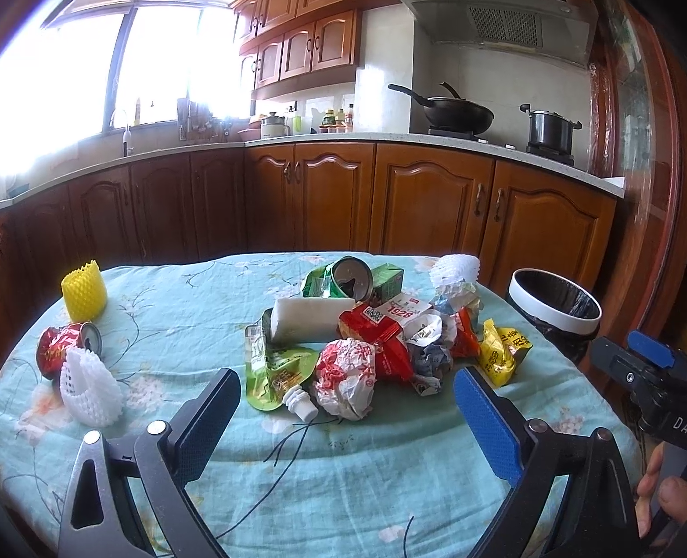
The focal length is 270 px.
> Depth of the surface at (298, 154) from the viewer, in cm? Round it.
Approximately 121 centimetres.
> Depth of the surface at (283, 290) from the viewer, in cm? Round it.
Approximately 40 centimetres.
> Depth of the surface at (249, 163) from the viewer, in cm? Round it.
Approximately 143 centimetres.
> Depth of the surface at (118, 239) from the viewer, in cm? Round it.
Approximately 98 centimetres.
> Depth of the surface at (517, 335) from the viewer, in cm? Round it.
Approximately 24 centimetres.
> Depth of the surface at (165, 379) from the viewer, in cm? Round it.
Approximately 22 centimetres.
